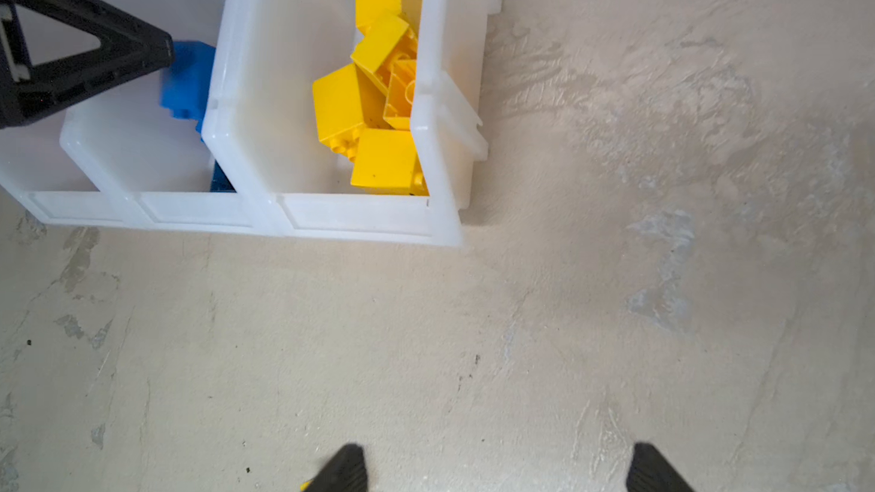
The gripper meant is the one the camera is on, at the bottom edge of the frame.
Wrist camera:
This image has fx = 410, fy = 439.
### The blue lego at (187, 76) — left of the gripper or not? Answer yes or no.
yes

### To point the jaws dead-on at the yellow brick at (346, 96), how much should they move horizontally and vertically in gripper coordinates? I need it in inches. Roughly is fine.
left 3 inches, up 2 inches

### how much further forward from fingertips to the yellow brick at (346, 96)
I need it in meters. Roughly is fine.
0.19 meters

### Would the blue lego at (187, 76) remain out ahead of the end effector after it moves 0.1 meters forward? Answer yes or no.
yes

